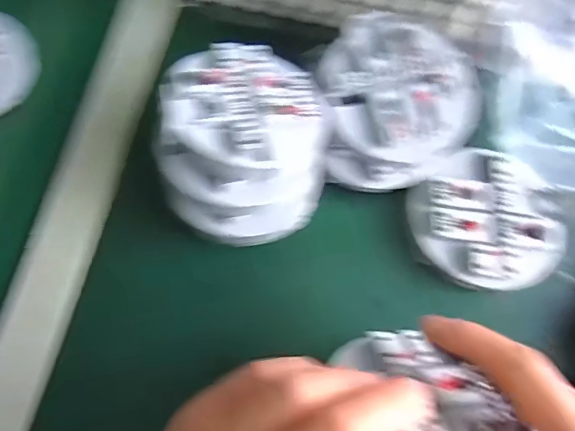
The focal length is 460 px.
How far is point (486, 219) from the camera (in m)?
0.325
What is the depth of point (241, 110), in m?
0.291
